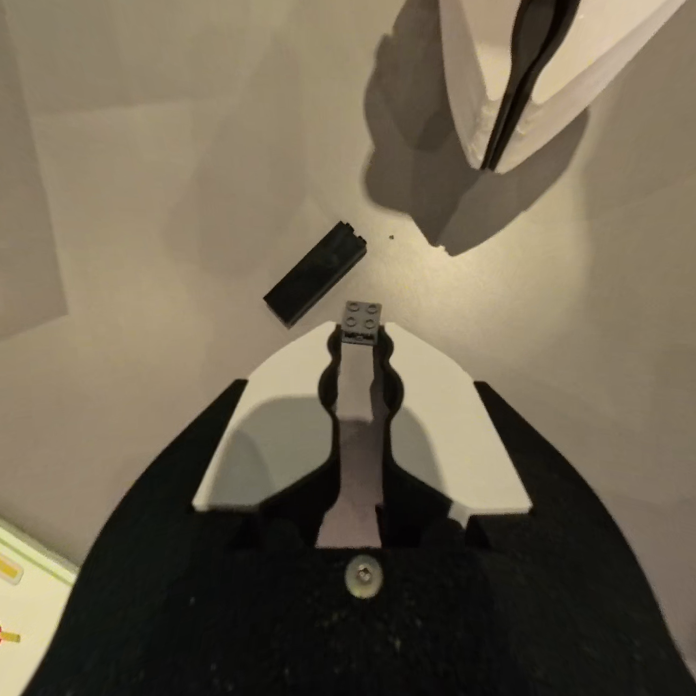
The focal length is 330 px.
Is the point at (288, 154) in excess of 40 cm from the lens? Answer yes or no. no
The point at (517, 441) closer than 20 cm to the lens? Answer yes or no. yes
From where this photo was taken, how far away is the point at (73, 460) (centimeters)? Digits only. 16.6
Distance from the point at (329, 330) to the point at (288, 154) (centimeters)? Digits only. 9.1
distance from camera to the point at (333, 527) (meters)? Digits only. 0.150
